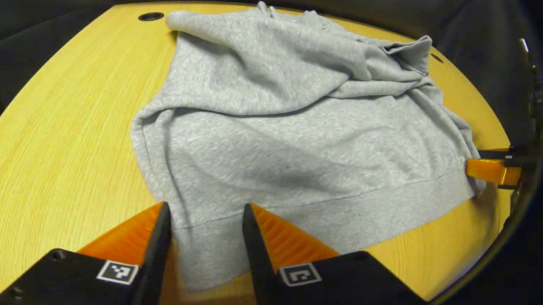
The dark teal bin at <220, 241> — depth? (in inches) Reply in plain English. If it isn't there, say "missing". missing
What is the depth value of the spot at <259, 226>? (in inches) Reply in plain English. The z-distance from the camera to the spot at <259, 226> is 4.7 inches.
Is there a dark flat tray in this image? No.
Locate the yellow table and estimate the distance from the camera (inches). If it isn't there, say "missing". <54, 156>, 5.0 inches
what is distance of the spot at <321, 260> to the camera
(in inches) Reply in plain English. The spot at <321, 260> appears at a camera distance of 3.3 inches.
